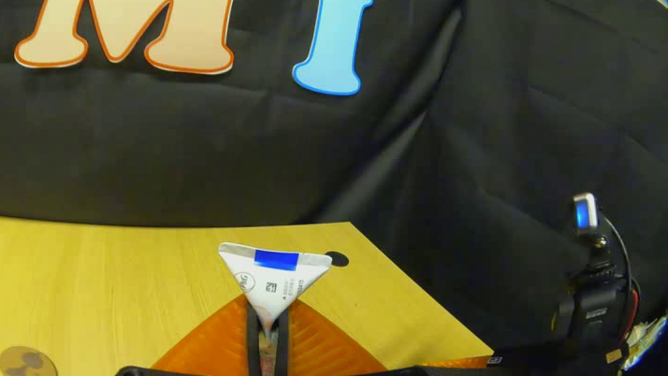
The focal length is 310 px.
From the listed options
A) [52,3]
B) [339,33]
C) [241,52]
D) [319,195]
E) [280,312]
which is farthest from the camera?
[319,195]

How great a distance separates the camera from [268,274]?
4.93 inches

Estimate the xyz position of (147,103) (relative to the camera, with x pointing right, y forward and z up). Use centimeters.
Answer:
(-28.3, 37.8, 14.9)

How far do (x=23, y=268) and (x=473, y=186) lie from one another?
961mm

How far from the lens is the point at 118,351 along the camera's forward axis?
231mm

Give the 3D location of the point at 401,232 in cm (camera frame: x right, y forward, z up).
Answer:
(19.6, 83.2, -14.2)

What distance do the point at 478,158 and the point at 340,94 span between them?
427 millimetres

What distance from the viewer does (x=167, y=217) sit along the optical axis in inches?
20.45

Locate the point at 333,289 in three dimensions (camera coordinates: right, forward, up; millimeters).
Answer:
(6, 518, -209)

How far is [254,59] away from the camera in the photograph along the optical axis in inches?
17.56

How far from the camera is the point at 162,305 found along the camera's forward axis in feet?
1.14

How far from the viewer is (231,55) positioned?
16.46 inches

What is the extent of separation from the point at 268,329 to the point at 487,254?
0.82m

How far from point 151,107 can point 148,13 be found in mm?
171

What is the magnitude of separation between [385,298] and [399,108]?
1.539 ft

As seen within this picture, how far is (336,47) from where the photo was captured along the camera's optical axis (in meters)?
0.51

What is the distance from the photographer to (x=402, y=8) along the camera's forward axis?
1.834 ft

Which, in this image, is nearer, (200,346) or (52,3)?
(200,346)

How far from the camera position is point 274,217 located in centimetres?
64.7

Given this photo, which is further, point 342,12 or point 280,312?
point 342,12

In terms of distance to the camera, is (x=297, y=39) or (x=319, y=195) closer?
(x=297, y=39)

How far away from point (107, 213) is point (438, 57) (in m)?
0.85

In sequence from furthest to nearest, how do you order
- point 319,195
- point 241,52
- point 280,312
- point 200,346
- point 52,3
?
point 319,195
point 241,52
point 52,3
point 280,312
point 200,346
